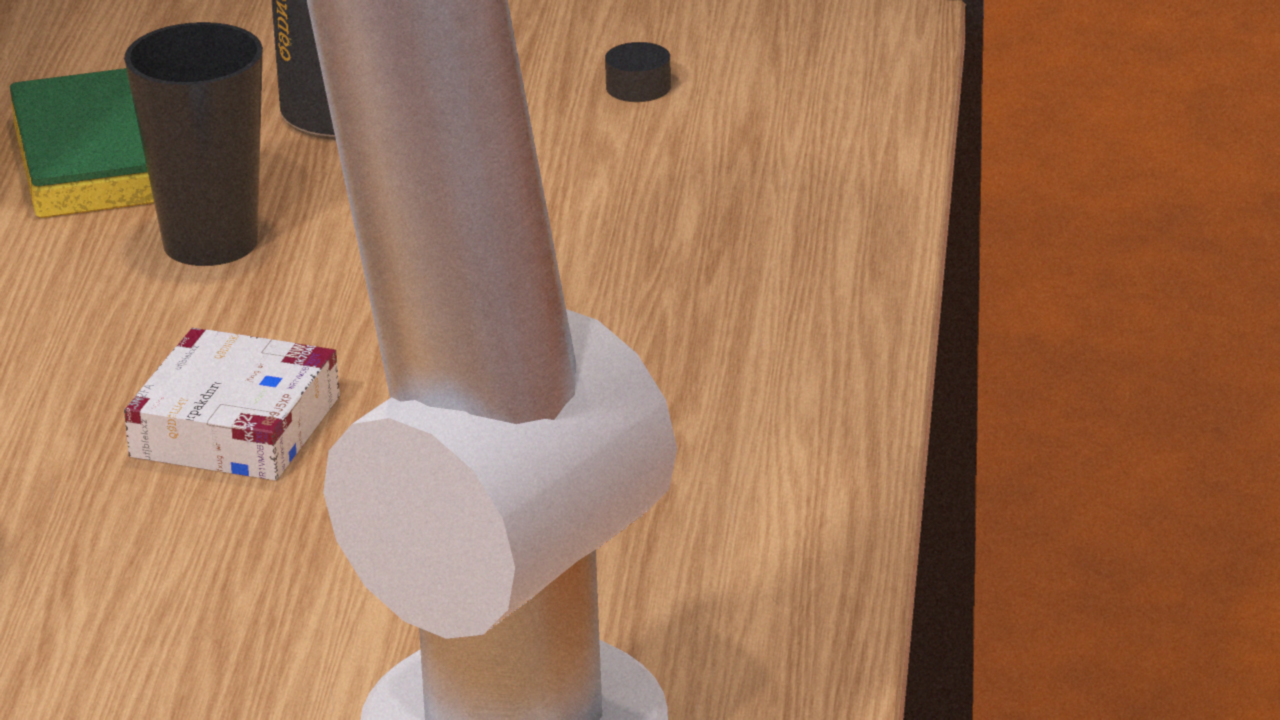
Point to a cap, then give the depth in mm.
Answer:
(638, 71), 2362 mm

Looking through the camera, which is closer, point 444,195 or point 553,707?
point 444,195

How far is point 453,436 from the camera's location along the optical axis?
5.583 ft

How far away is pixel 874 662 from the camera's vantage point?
6.263 ft

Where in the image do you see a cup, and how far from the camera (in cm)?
(200,136), 218.2 cm

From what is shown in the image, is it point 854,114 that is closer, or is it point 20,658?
point 20,658

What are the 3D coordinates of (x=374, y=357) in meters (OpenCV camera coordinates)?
(-0.131, -0.001, 2.146)

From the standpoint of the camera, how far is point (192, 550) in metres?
2.00

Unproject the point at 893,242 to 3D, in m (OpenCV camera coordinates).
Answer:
(0.131, -0.060, 2.231)

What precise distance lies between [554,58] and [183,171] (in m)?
0.30

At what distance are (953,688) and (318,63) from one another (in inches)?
25.71

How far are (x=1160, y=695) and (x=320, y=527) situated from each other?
4.358 ft

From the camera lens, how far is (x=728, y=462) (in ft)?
6.74

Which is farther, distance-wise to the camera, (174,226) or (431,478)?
(174,226)

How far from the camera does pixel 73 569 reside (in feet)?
6.53

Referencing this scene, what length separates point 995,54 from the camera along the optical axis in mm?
4122

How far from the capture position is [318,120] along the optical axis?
7.663ft

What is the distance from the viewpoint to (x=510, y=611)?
5.685 ft

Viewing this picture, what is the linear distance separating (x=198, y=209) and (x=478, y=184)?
1.825ft
